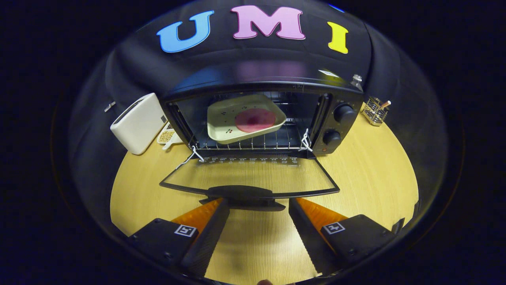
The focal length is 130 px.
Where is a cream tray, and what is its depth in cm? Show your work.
Position in the image: (223, 118)
Edges: (207, 126), (280, 109)
Size in the image = sqrt((280 - 207)^2 + (126 - 109)^2) = 75 px
Real size: about 15.9 cm
Distance from the camera = focal length * real size / size in the image = 130 * 15.9 / 75 = 27.6 cm
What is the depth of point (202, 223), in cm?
8.4
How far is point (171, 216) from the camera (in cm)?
19.4
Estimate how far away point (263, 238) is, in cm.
17.2
